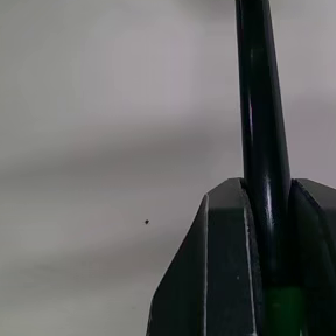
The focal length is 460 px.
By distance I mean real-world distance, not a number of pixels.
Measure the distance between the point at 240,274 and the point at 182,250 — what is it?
0.011 meters

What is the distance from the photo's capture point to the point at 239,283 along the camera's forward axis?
0.204 feet

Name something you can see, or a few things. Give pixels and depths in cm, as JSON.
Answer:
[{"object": "marker", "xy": [259, 87], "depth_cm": 10.1}]

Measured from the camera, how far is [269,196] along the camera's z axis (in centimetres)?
8.9

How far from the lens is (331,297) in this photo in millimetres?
63

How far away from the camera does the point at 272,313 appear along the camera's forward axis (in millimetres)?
79

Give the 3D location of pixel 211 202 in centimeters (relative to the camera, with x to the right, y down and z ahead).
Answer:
(0.8, 0.6, 8.0)

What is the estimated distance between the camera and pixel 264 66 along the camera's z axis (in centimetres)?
10.4

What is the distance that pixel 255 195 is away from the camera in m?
0.090

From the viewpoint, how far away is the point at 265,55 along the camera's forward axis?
4.11 inches

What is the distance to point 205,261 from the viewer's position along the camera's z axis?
6.6 cm

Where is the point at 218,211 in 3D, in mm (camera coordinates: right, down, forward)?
(8, 7, 75)
